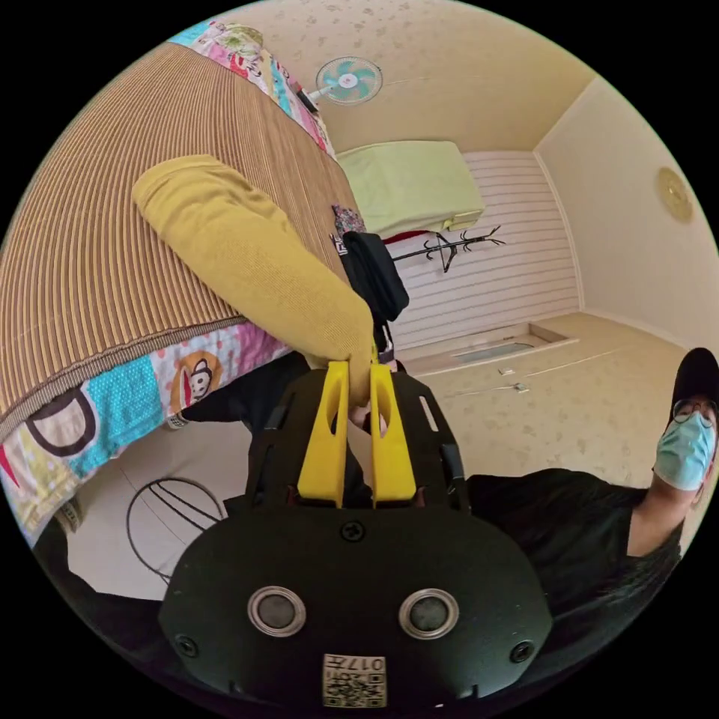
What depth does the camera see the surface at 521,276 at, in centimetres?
211 centimeters
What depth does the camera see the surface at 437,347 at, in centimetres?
257 centimeters
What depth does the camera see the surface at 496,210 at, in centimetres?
189 centimeters
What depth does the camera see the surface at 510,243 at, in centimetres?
199 centimeters
